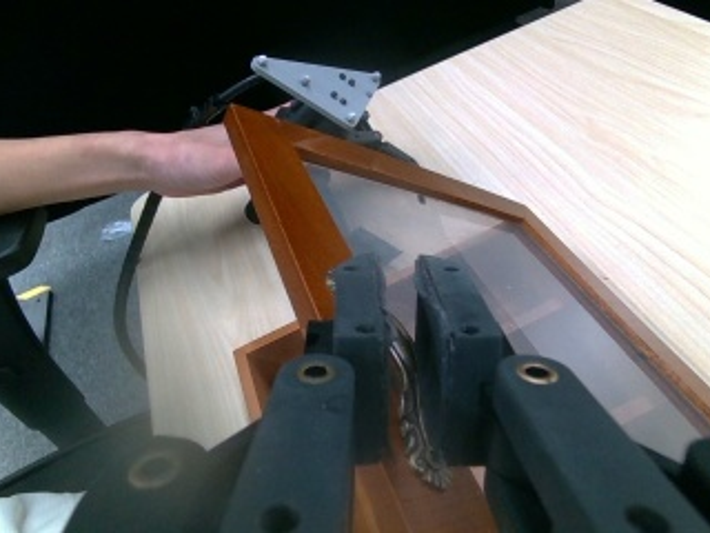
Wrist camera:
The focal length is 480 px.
(1) In the actual world, pixel (427, 38) is how far from the point near (416, 434)? Measure in centimetres. Just the number.
Solution: 112.4
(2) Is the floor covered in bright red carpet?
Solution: No, the floor that shows is grey.
(3) Pixel (427, 38) farther than pixel (7, 45) by? Measure in centimetres. Just the number.
Solution: 31.9
(4) How far do you reckon pixel (282, 107) is from pixel (322, 105)? Measure in centimetres. Just the number.
Solution: 3.1
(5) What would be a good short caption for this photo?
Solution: Robot gripper at a glass-paned wooden box
(6) Looking at this photo, is pixel (36, 236) farther from the camera than the point near (416, 434)?
Solution: Yep.
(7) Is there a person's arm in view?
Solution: Yes, at the left
